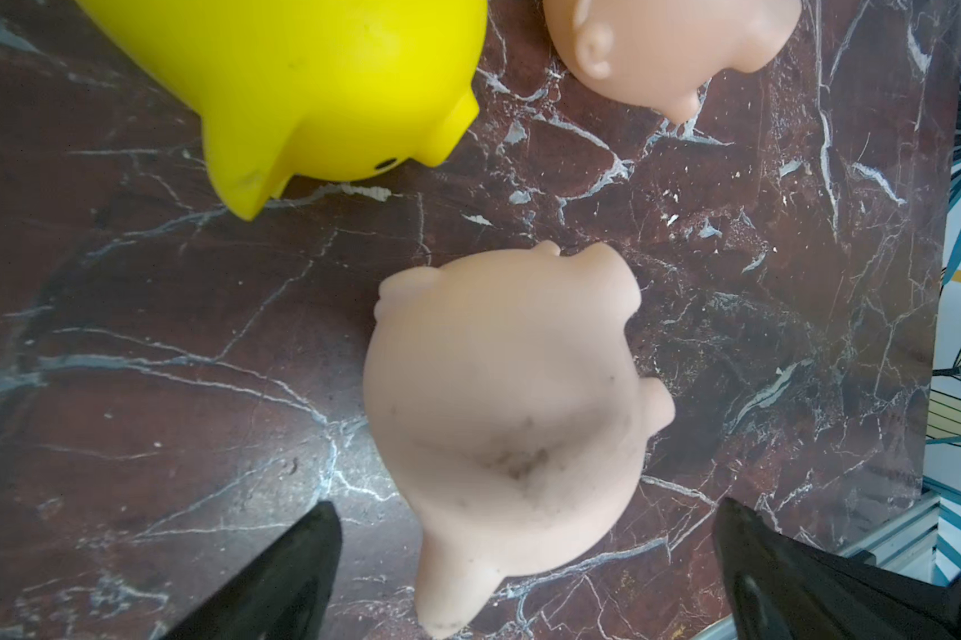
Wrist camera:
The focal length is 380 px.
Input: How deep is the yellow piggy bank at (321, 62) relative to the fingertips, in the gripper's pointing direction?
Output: 4.0 centimetres in the pointing direction.
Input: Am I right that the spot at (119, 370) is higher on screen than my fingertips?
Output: Yes.
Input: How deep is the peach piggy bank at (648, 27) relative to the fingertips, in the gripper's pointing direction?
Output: 11.9 centimetres in the pointing direction.
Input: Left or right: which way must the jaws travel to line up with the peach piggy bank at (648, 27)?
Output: Right, I think.
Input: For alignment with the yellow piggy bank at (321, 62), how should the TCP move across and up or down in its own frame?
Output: Shift 4.8 centimetres left and 9.5 centimetres up.
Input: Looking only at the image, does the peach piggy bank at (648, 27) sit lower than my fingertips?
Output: No.
